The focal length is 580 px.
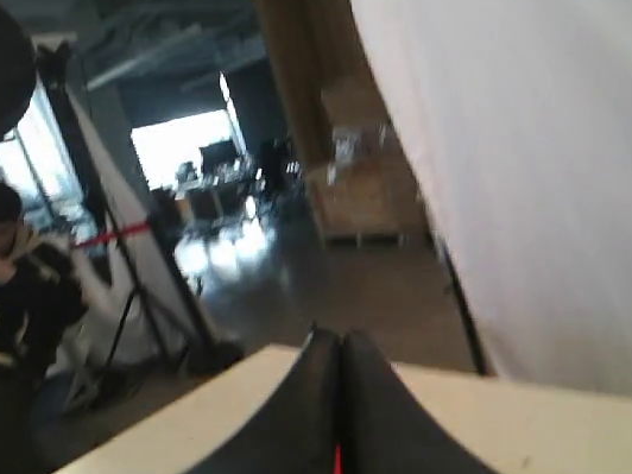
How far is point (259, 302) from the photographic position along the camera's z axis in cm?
365.5

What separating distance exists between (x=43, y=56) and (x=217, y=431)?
1634mm

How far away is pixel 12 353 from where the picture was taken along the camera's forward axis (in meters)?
2.008

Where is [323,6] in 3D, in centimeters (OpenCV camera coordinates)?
(5.7, -169.9, 429.7)

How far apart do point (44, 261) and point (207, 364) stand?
1131mm

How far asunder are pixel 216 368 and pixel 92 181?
1104mm

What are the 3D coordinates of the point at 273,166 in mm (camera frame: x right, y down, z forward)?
(-363, -604, 5023)

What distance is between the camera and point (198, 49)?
16.028 feet

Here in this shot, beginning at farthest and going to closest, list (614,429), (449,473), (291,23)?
1. (291,23)
2. (614,429)
3. (449,473)

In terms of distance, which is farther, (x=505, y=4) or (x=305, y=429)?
(x=505, y=4)

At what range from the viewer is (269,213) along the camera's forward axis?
515.6 cm

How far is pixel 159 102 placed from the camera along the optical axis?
16.198 ft

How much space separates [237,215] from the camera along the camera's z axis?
16.929ft

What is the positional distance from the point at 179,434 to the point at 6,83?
1437mm

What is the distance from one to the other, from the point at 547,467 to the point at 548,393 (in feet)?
0.479

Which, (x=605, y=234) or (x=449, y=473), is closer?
(x=449, y=473)

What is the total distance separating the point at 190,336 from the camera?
124.35 inches

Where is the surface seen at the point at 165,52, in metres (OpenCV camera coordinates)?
(-1.243, -1.525, 4.861)

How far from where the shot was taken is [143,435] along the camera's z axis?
91.9 cm

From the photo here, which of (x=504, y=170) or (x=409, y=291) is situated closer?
(x=504, y=170)

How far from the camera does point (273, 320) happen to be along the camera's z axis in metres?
3.271

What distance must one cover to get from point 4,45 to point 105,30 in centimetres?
318.4

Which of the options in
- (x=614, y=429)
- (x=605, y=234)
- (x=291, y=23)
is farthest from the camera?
(x=291, y=23)
